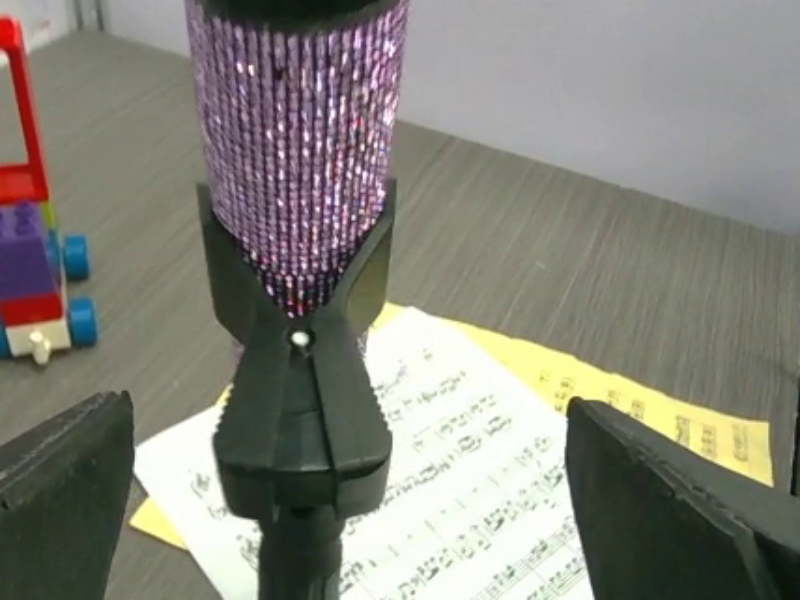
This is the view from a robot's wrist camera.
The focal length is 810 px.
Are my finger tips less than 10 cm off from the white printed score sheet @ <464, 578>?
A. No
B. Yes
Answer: A.
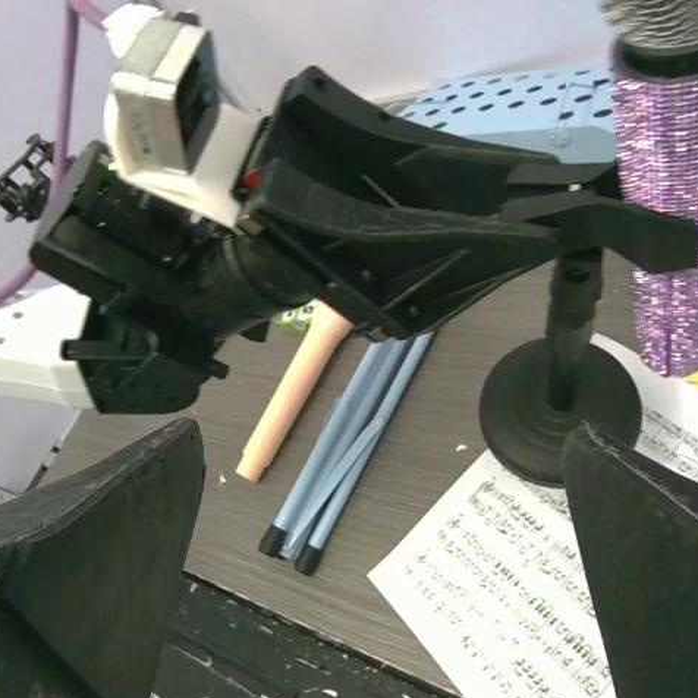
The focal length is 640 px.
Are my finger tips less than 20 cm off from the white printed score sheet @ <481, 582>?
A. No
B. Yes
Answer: A.
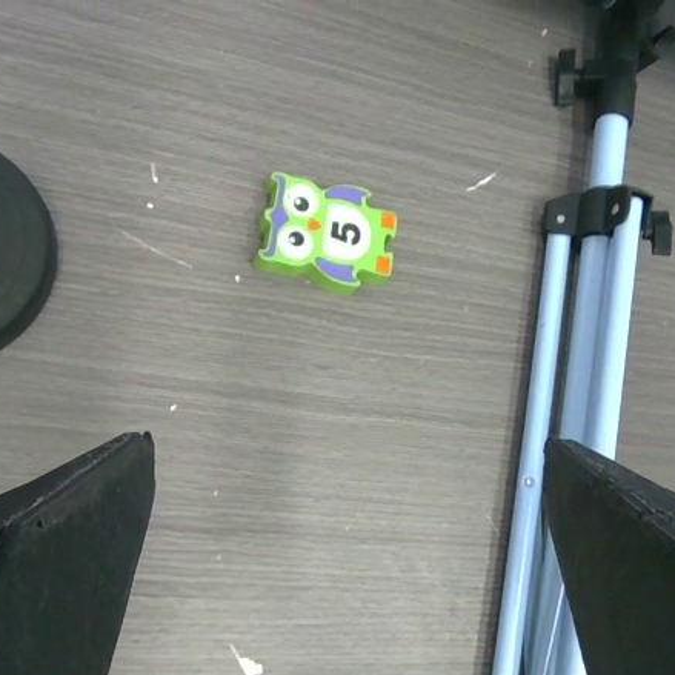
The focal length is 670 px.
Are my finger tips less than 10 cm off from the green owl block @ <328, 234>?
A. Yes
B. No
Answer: B.
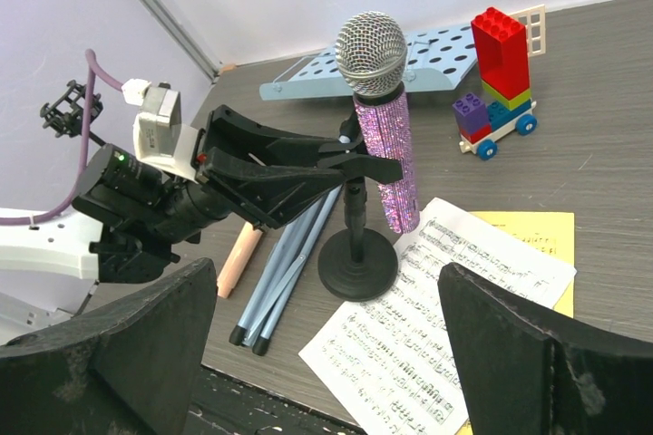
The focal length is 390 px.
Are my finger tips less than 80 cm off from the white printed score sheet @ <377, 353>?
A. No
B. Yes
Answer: B.
